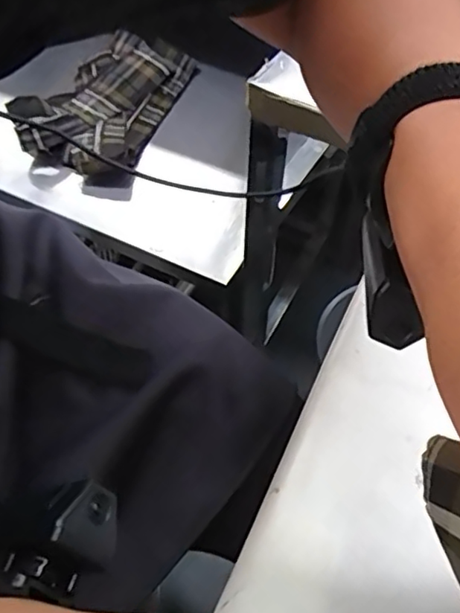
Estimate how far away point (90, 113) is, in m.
0.857
